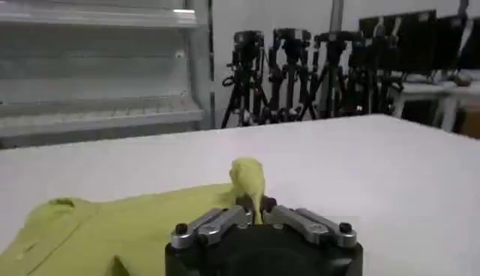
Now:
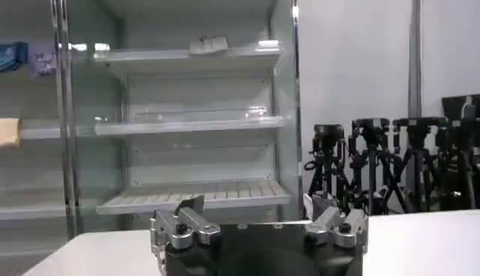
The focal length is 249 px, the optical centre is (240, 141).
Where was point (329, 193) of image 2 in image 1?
[246, 110]
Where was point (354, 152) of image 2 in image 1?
[274, 66]
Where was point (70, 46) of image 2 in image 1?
out of view
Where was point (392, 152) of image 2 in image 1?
[311, 70]
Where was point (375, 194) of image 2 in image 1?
[291, 111]
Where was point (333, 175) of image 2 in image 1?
[251, 89]
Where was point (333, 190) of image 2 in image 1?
[250, 107]
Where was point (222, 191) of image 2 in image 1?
[124, 108]
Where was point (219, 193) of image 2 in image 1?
[120, 111]
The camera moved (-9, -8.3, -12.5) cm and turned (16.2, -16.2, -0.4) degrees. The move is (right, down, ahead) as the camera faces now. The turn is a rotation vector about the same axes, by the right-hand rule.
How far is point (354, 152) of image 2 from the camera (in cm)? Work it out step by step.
Match in image 1: (274, 66)
Lens distortion: small
With the camera's turn undone = (274, 66) rotated by (-16.2, 16.2, 0.4) degrees = (348, 136)
Shift in y = 136 - 152 = -16 px
Pixels from centre = 136 - 141 = -5 px
Depth = (focal length * move down - pixels from centre * move ahead) / shift = (249 * (-8.3) - (-5) * (-12.5)) / (-16) = (-2066.7 - 62.5) / (-16) = -2129.2 / (-16) = 133.1 cm
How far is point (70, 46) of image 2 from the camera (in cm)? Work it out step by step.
Match in image 1: out of view, so can't triangulate
Depth by eye ~ 100.9 cm
